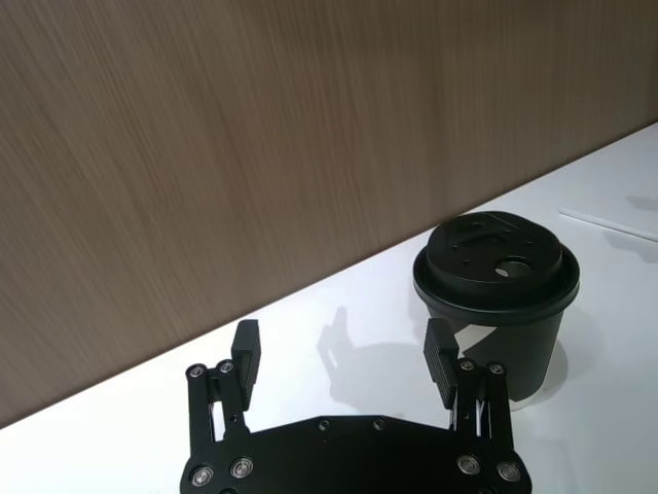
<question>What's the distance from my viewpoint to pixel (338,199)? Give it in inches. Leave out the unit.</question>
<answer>15.9</answer>
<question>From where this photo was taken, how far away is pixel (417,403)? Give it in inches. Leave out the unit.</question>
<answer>10.9</answer>
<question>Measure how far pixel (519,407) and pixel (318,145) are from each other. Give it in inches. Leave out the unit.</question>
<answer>10.4</answer>
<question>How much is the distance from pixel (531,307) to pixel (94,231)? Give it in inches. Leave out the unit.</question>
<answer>12.1</answer>
